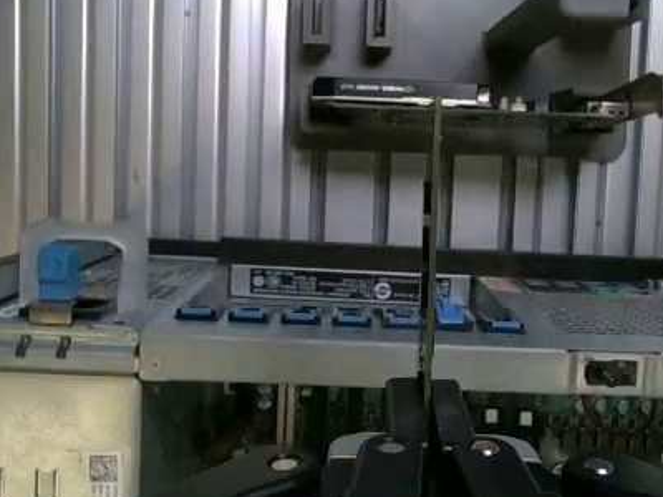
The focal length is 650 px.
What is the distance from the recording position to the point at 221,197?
1.320 feet

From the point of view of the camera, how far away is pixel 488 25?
0.38m

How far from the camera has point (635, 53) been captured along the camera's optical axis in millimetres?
389

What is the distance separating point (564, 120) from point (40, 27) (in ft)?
1.01

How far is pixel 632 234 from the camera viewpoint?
1.320ft

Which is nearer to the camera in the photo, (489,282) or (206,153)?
(489,282)

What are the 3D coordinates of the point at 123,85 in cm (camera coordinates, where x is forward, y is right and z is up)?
(39.3, -12.5, 9.8)

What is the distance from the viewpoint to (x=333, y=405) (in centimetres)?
39.8

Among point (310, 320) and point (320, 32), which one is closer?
point (310, 320)

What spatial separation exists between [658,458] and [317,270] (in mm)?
242

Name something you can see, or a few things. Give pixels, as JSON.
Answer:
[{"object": "ram", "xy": [431, 254]}]

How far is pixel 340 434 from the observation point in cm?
40.0

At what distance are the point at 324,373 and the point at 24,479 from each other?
117 millimetres

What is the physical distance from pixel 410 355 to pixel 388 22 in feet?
0.68

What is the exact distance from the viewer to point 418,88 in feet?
1.03

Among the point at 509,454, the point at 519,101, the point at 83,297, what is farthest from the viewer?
the point at 519,101

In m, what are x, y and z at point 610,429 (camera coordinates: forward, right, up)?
(0.397, 0.172, -0.112)

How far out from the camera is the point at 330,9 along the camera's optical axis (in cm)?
37.1
